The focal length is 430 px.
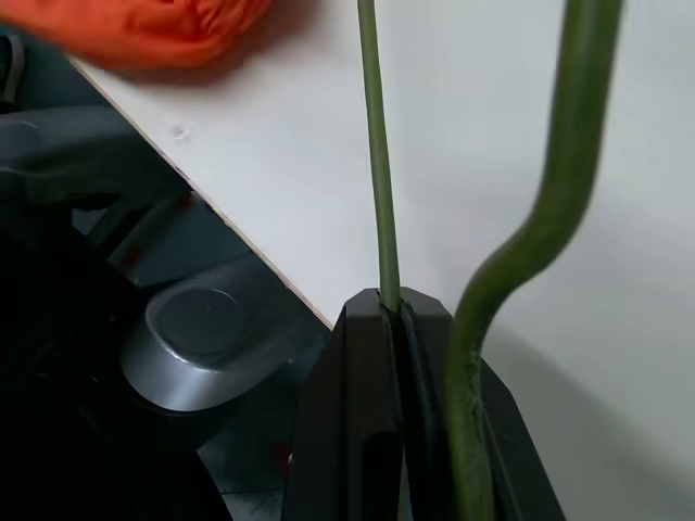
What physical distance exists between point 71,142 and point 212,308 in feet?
0.645

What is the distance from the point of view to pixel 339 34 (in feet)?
0.494

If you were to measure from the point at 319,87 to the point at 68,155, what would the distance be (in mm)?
292

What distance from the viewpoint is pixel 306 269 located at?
145mm

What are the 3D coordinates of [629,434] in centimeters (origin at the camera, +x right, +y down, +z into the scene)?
(7.8, 4.7, 11.6)

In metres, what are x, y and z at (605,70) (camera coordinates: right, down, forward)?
(0.027, -0.020, 0.043)

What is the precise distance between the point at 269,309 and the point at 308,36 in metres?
0.204

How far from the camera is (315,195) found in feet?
0.484

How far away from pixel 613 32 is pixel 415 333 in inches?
1.90

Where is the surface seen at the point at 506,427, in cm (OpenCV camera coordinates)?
(2.3, 2.4, 6.1)

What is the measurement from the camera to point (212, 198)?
0.159m

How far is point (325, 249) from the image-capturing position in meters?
0.144

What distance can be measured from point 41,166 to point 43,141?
0.95 inches

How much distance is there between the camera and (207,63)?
162 mm

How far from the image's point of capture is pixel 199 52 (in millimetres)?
156

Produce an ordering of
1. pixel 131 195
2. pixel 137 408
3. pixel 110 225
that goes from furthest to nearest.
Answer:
pixel 110 225, pixel 131 195, pixel 137 408

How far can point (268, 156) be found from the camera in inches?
6.07

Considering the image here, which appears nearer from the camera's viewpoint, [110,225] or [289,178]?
[289,178]

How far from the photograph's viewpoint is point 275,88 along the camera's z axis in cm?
15.5

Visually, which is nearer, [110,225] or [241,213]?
[241,213]

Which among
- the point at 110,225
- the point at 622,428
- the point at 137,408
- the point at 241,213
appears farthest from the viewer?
the point at 110,225

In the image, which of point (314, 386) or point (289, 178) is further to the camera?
point (289, 178)

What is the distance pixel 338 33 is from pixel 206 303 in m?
0.205
